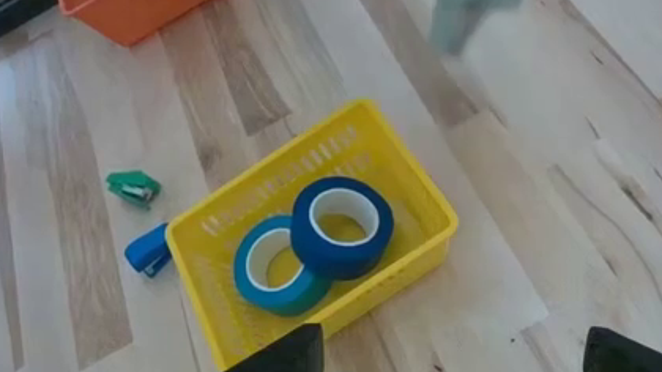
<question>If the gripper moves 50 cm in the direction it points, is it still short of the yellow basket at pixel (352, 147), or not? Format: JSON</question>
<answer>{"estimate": false}</answer>
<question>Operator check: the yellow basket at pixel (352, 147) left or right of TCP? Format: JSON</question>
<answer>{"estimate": "left"}</answer>
